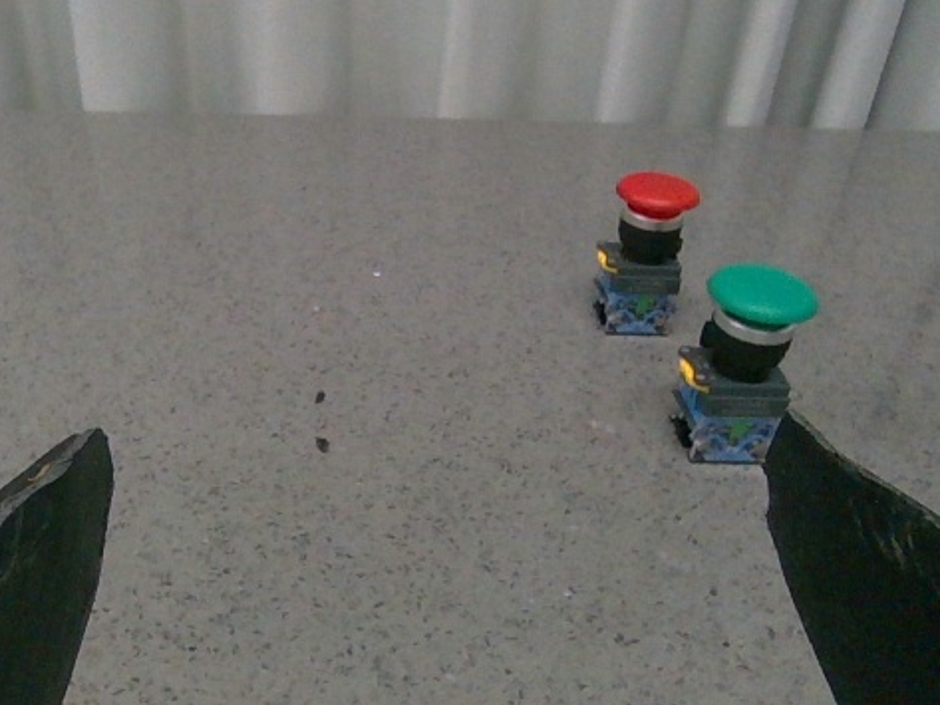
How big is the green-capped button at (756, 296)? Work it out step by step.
Physical size ~ 3.6 cm
Edge pixels: (712, 296), (815, 296)
Size in the image = 815 - 712 = 103 px
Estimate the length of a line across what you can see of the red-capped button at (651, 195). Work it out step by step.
Physical size ~ 3.6 cm
Edge pixels: (619, 195), (698, 195)
Size in the image = 698 - 619 = 79 px
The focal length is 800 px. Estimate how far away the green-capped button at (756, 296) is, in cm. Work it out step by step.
Depth = focal length * physical size / size in the image = 800 * 3.6 / 103 = 28.0 cm
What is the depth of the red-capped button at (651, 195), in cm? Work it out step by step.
Depth = focal length * physical size / size in the image = 800 * 3.6 / 79 = 36.5 cm
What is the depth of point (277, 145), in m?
0.658
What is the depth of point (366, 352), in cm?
38.9
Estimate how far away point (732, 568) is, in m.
0.273
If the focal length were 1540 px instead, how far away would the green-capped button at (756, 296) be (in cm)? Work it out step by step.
Depth = focal length * physical size / size in the image = 1540 * 3.6 / 103 = 53.8 cm
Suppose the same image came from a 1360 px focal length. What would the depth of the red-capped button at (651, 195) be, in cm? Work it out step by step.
Depth = focal length * physical size / size in the image = 1360 * 3.6 / 79 = 62.0 cm
